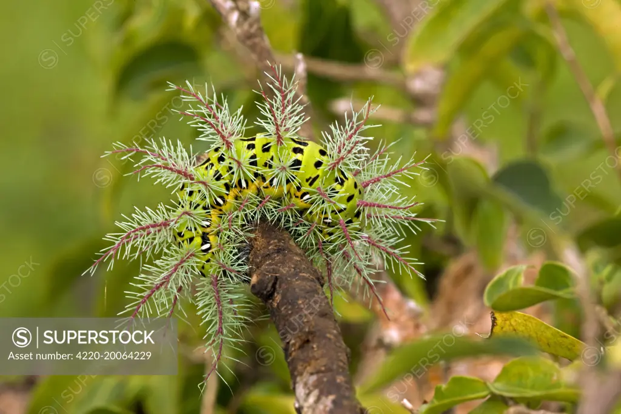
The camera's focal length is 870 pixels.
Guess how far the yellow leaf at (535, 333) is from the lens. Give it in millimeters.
The camera is 212 mm from the yellow leaf at (535, 333).
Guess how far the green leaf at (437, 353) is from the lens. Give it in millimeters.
The camera is 222 mm from the green leaf at (437, 353).
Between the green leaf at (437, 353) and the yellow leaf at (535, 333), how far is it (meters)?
About 0.025 m apart.
